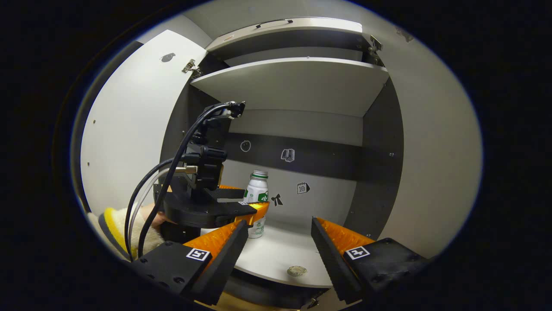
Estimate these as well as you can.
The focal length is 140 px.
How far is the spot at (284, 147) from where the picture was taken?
about 42.4 cm
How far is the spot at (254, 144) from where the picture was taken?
about 45.9 cm
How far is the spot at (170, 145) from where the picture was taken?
about 29.0 cm
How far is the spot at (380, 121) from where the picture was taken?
about 21.6 cm
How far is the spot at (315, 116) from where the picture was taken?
about 40.7 cm
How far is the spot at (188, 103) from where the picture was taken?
about 30.9 cm
